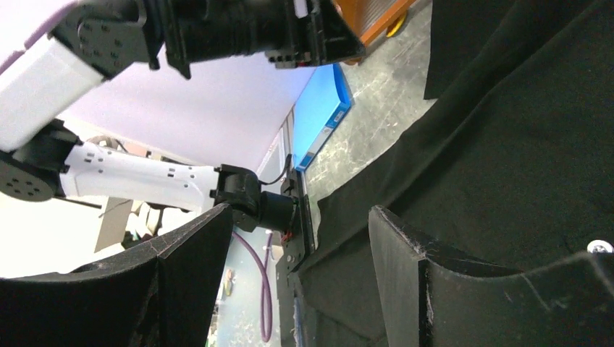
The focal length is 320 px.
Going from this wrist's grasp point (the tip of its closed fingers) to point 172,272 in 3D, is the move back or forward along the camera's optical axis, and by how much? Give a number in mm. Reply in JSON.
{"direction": "back", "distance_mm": 63}

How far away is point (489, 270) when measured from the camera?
7.0 cm

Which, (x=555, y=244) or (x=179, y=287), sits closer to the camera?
(x=179, y=287)

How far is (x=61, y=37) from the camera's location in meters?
0.274

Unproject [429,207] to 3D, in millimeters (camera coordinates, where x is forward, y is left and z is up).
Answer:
(285, -107, -33)

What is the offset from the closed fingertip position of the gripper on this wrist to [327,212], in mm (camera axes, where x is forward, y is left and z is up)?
(306, -27, -40)

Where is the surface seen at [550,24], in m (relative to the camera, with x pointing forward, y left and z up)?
(0.225, -0.173, 0.107)

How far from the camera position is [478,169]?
0.252 meters

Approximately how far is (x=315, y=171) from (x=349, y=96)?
138 mm

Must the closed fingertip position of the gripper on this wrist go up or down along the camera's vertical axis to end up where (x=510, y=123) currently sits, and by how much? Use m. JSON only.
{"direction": "up", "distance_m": 0.055}

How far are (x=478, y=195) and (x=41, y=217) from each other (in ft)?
11.865

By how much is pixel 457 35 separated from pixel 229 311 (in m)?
0.730

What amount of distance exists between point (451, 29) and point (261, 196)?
14.25 inches

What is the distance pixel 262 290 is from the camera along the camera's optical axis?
1.927 feet

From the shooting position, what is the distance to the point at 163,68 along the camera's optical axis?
0.652 m

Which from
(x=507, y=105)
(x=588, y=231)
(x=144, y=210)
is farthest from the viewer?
(x=144, y=210)

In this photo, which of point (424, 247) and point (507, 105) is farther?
point (507, 105)

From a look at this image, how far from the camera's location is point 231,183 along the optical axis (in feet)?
1.581

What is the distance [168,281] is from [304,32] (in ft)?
0.982

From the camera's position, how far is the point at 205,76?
67.3cm

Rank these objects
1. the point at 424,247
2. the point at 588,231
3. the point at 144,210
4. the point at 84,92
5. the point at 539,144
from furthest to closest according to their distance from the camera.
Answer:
the point at 144,210 → the point at 84,92 → the point at 539,144 → the point at 588,231 → the point at 424,247

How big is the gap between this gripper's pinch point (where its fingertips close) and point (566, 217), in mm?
165

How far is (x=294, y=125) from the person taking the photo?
2.245 feet

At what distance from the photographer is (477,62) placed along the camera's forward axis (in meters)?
0.253

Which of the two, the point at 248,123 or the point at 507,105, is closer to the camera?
the point at 507,105

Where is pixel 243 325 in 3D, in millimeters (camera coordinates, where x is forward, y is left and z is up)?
(634, 140, -312)

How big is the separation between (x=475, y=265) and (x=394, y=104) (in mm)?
341
